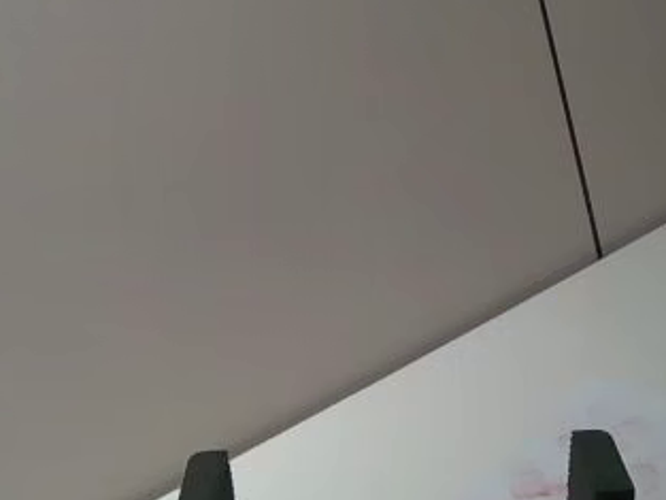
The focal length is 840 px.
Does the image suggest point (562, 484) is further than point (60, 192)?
No

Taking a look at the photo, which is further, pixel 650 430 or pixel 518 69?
pixel 518 69

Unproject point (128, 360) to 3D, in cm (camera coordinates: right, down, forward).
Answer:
(-11.1, 6.0, 46.8)

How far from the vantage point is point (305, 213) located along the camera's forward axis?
49.8 cm

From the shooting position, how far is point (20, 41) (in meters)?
0.411

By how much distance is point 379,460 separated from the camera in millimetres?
458

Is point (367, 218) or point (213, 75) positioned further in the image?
point (367, 218)

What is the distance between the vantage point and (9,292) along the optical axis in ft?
1.422

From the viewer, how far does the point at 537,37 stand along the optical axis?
21.56 inches

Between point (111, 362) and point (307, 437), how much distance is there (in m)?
0.121

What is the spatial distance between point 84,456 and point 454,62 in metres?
0.317

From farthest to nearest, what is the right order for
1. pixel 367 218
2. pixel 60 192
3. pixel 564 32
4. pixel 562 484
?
pixel 564 32 > pixel 367 218 > pixel 60 192 > pixel 562 484

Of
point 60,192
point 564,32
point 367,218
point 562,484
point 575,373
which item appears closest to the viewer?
point 562,484

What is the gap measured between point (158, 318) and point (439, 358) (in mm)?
180

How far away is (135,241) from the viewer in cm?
45.7

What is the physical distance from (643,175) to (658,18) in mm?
115

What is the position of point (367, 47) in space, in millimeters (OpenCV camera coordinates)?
(21, -121, 495)

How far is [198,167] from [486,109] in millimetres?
195

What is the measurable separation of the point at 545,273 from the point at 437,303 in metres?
0.090

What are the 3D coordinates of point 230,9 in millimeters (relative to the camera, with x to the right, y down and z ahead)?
(-56, -132, 454)

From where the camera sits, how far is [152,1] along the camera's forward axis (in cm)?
43.5

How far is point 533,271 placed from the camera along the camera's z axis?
1.912 ft

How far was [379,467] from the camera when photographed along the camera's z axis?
1.482 ft
